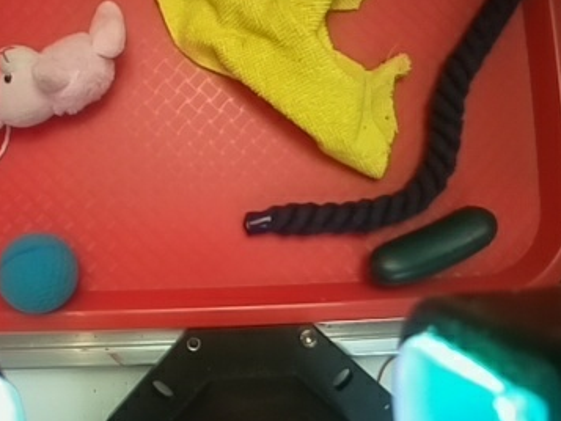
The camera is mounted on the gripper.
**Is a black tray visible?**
No.

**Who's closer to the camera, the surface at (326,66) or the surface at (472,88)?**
surface at (326,66)

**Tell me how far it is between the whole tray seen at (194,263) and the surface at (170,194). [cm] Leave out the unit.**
3.9

